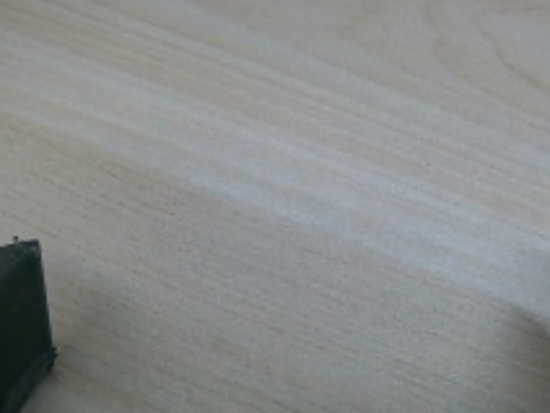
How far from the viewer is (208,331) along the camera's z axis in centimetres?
9.9

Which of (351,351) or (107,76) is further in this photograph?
(107,76)

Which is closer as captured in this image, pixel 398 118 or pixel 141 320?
pixel 141 320

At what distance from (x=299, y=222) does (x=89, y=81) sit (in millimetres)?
58

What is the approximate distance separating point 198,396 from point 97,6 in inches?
3.84

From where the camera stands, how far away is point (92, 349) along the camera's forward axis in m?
0.097

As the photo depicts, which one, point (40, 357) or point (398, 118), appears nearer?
point (40, 357)

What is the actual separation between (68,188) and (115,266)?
2.1 centimetres

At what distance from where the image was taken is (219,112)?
12.3cm

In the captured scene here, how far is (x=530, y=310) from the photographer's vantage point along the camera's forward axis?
10.3 centimetres

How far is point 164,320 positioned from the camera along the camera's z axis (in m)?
0.100

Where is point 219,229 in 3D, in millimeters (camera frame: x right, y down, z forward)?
(-11, 5, 109)

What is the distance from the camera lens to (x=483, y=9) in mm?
140

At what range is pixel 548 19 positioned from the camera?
0.456 feet

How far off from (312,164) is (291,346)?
38 millimetres

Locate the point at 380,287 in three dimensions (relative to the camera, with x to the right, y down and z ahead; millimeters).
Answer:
(19, 15, 104)

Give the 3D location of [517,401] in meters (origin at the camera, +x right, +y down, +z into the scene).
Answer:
(0.041, 0.033, 0.094)

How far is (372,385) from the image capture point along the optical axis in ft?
0.312

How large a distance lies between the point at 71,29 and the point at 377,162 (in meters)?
0.079

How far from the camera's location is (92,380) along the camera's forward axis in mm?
94

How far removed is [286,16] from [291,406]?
9.1cm
